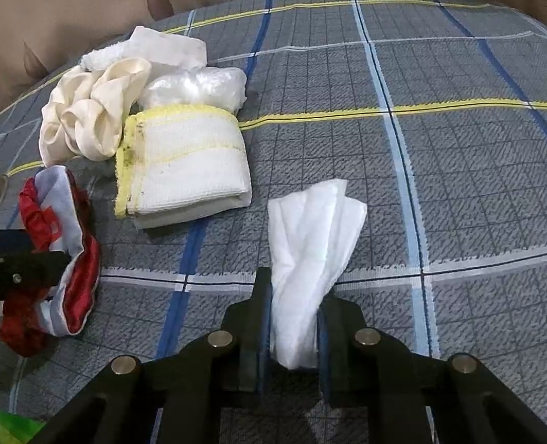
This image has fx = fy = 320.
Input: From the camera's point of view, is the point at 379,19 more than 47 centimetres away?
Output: No.
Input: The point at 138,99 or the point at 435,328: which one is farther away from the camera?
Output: The point at 138,99.
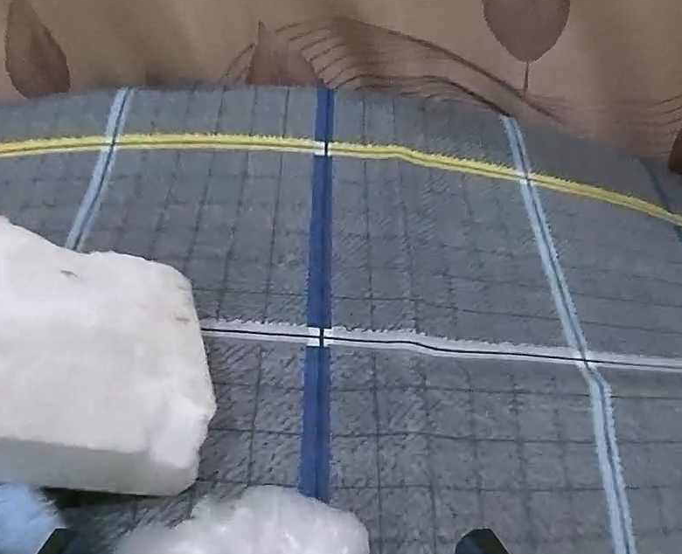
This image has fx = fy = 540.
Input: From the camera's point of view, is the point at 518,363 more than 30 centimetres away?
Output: No.
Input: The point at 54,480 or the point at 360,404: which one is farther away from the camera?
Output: The point at 360,404.
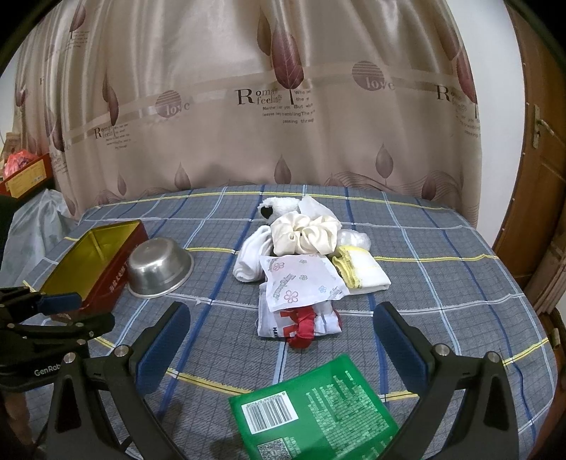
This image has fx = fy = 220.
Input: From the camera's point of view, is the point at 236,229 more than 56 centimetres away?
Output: No.
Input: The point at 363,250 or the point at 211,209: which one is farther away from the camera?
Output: The point at 211,209.
